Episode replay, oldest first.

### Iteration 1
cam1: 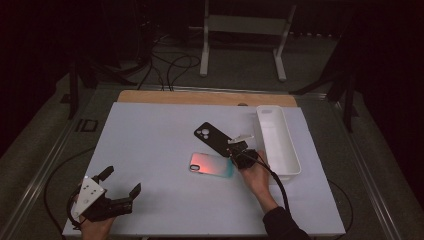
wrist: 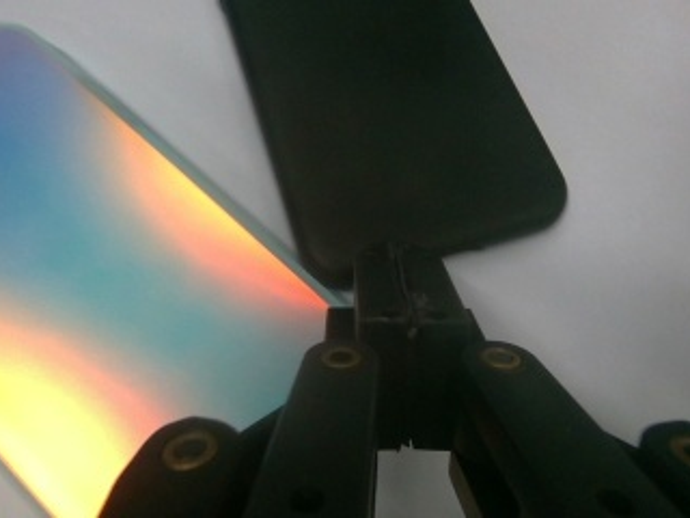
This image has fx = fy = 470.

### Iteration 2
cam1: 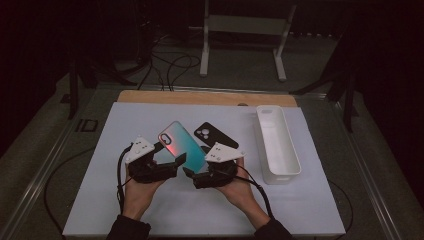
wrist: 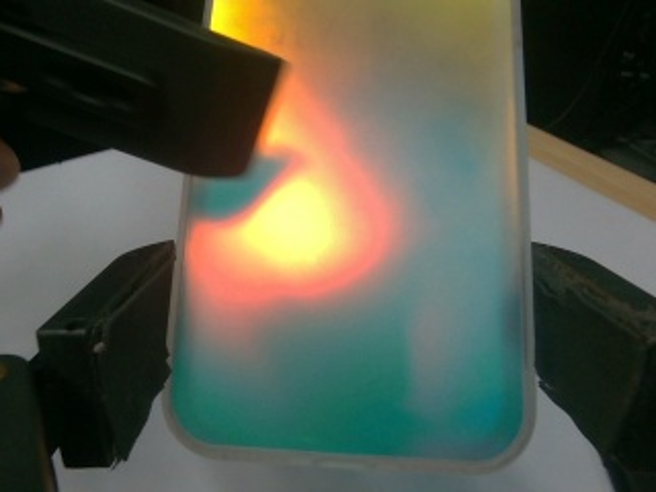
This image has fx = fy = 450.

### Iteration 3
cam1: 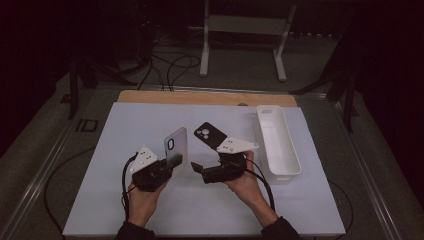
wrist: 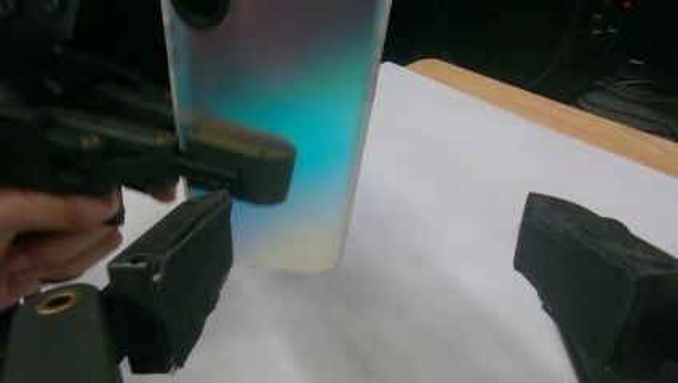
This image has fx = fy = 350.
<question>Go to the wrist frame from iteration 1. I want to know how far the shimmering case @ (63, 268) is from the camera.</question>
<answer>11.8 centimetres</answer>
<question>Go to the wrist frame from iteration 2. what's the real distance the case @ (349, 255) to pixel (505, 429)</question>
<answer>4.0 centimetres</answer>
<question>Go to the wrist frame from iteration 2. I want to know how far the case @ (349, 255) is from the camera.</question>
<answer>8.2 centimetres</answer>
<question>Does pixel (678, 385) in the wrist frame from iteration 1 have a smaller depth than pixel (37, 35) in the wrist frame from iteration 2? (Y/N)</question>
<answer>N</answer>
